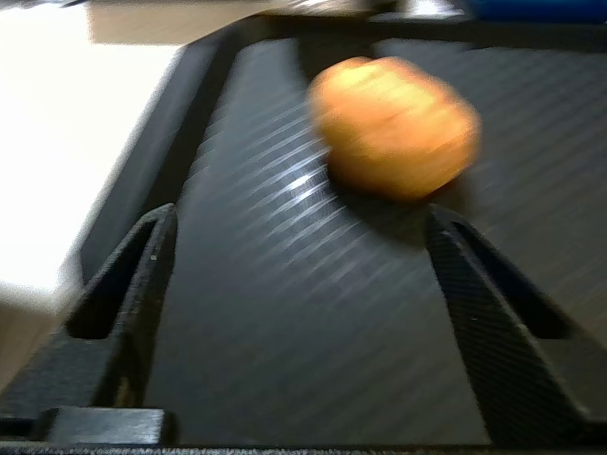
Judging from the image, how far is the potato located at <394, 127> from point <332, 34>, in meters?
approx 0.153 meters
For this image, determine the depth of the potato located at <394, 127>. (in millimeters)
Close to 213 millimeters.
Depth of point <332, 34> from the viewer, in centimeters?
Depth: 32.5 centimeters.
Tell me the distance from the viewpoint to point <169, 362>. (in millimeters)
I'd say 210 millimeters.
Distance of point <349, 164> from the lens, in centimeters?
It's 23.4 centimeters away.
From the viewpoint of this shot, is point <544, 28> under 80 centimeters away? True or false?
true
